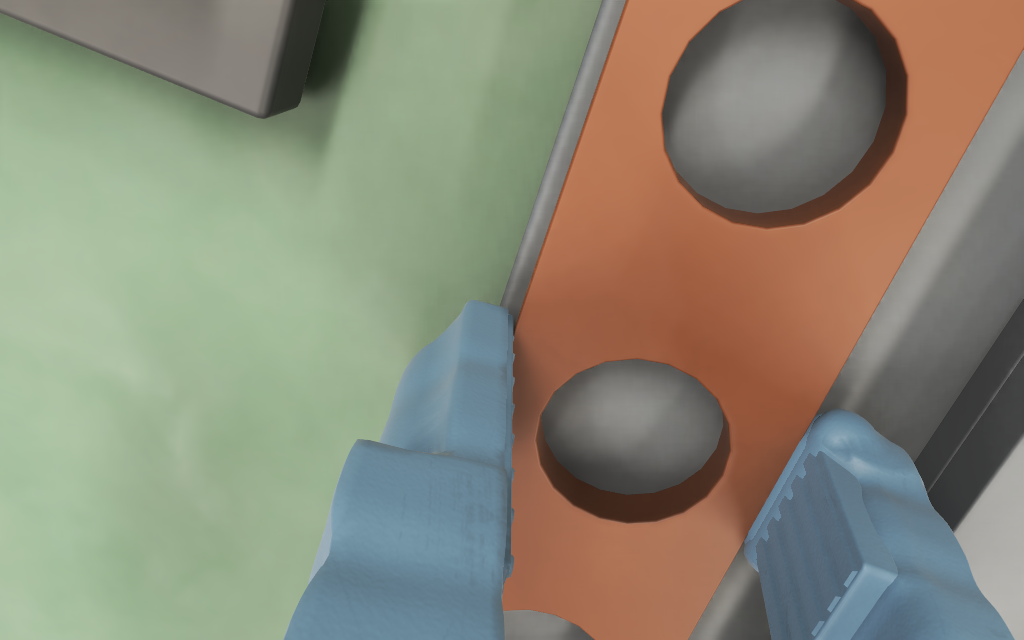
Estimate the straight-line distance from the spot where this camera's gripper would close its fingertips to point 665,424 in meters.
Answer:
0.038

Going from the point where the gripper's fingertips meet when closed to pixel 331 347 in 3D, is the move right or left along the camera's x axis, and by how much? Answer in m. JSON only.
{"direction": "left", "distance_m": 0.038}

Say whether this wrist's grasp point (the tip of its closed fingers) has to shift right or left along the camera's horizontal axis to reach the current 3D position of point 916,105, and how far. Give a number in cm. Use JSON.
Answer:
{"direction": "right", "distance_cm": 6.6}

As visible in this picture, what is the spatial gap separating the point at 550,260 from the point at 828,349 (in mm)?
52

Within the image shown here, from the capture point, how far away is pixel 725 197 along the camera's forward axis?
137 mm

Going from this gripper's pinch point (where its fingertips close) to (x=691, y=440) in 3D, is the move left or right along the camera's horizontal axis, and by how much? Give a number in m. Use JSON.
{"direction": "right", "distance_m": 0.041}

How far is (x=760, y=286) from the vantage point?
129 millimetres

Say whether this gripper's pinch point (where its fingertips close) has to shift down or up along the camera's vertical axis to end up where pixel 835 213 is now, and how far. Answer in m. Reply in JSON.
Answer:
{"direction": "up", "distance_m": 0.030}

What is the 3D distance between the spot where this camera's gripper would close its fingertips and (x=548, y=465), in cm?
2.1

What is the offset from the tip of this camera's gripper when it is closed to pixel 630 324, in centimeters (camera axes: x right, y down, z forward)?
(2.5, -1.1, -1.5)

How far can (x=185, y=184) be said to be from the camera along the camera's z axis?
0.525ft

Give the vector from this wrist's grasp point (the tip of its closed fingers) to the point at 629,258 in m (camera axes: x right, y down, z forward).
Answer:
(0.024, -0.023, -0.020)

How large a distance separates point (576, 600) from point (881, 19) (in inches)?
4.90

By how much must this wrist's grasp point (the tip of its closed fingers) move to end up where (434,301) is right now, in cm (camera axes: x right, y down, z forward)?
(-1.4, -1.6, 1.4)

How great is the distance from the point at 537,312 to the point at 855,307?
5.5 centimetres

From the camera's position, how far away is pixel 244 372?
17.7 centimetres

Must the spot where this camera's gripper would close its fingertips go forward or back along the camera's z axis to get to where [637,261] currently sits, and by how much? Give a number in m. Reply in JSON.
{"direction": "back", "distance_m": 0.020}

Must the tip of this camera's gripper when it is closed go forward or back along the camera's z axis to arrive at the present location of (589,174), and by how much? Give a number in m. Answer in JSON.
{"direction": "back", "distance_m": 0.025}

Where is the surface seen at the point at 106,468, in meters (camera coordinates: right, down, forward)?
(-0.106, 0.039, 0.194)

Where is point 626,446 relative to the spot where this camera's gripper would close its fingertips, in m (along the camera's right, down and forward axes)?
(0.028, 0.015, 0.010)
